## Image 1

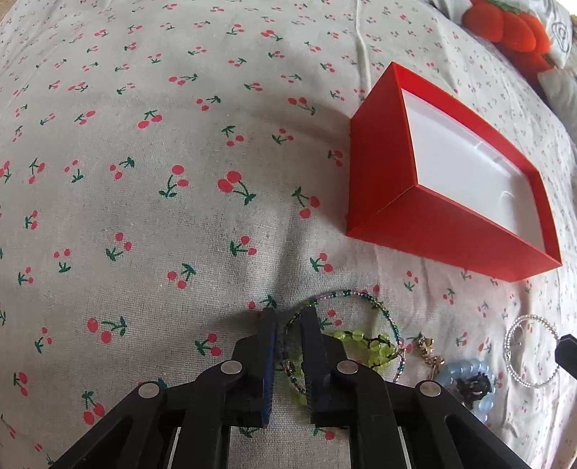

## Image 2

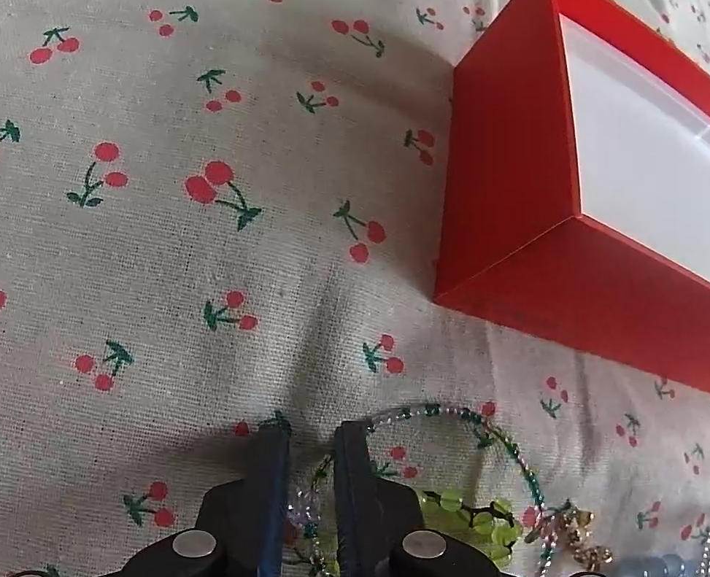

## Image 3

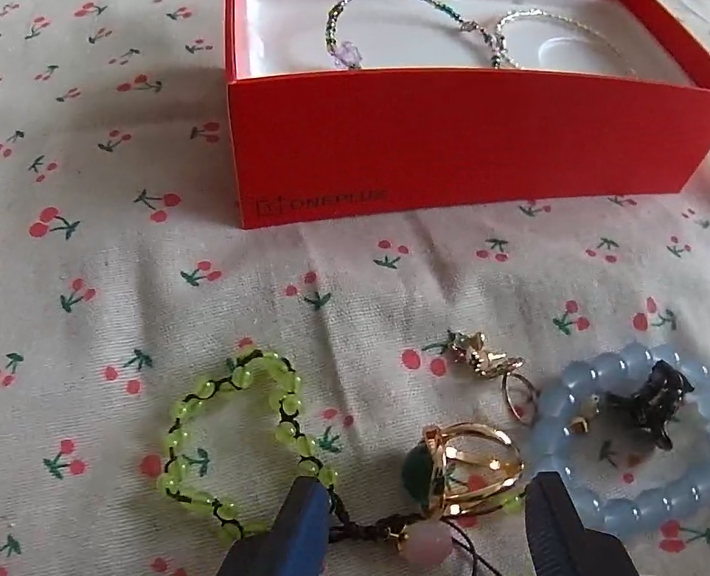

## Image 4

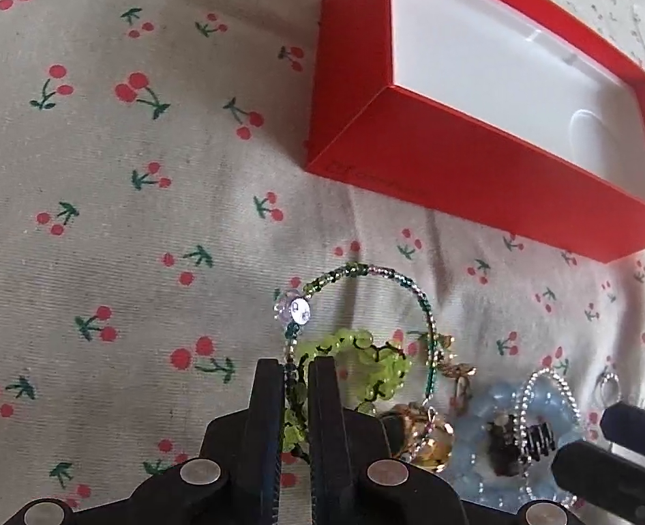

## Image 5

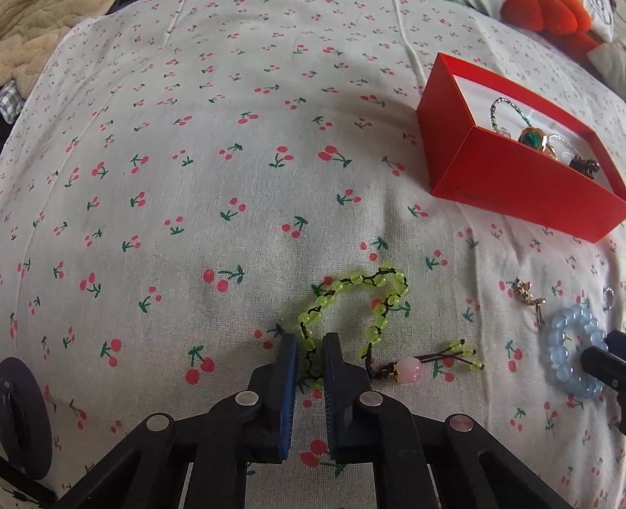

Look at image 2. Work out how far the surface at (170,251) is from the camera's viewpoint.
The depth at the surface at (170,251) is 0.116 m.
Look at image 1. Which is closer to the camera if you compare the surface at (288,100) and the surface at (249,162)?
Between the surface at (288,100) and the surface at (249,162), the lens is nearest to the surface at (249,162).
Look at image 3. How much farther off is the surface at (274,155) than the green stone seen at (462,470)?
With the green stone seen at (462,470) set to zero depth, the surface at (274,155) sits at 0.024 m.
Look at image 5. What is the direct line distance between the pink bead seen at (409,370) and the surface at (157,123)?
The actual distance between the pink bead seen at (409,370) and the surface at (157,123) is close to 0.222 m.
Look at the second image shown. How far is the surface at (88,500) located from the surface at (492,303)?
The segment joining the surface at (88,500) and the surface at (492,303) has a length of 0.109 m.
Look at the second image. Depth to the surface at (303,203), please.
The camera is separated from the surface at (303,203) by 0.132 m.
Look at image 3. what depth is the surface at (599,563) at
The distance between the lens and the surface at (599,563) is 0.074 m.
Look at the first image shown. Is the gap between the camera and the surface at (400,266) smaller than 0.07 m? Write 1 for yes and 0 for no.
0
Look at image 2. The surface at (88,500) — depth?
In camera coordinates, the surface at (88,500) has a depth of 0.097 m.
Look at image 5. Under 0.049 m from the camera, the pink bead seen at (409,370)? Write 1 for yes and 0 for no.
0
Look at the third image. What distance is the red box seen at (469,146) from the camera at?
The depth of the red box seen at (469,146) is 0.159 m.
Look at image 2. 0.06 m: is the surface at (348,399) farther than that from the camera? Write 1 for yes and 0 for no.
1
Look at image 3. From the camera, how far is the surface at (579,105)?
The distance between the lens and the surface at (579,105) is 0.150 m.
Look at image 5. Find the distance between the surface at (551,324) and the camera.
From the look of it, the surface at (551,324) is 0.128 m from the camera.
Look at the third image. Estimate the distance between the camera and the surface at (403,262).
The depth of the surface at (403,262) is 0.167 m.
